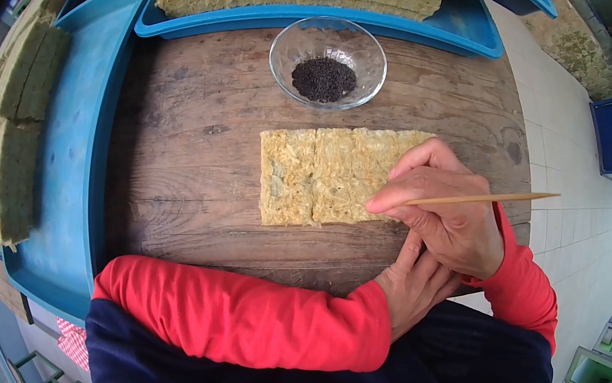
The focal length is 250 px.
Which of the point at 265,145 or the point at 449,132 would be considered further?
the point at 449,132

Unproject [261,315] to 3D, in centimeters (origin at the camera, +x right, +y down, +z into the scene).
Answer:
(-3.1, 8.2, 14.6)

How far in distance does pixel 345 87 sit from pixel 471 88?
165 mm

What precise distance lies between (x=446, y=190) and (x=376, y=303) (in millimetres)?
93

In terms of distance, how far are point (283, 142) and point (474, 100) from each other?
0.23 meters

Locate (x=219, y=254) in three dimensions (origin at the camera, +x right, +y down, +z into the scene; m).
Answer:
(-0.076, 0.053, 0.197)

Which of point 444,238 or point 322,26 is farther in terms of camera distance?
point 322,26

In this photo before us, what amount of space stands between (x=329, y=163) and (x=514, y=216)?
24.3cm

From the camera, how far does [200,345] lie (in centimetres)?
12.8

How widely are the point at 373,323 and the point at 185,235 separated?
0.560 ft

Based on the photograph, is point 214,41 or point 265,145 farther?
point 214,41

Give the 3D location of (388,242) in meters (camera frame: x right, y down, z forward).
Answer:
(0.074, 0.046, 0.207)

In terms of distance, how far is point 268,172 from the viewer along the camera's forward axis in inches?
7.26

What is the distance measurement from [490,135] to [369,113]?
155 millimetres

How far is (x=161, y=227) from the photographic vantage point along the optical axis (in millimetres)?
195

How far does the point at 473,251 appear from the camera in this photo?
0.13 meters

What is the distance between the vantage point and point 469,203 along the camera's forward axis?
11.9 cm

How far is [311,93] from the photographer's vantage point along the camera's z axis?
0.20 m

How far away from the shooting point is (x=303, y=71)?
203 mm

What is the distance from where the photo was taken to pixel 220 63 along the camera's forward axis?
0.686 ft

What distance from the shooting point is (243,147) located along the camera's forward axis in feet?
0.68
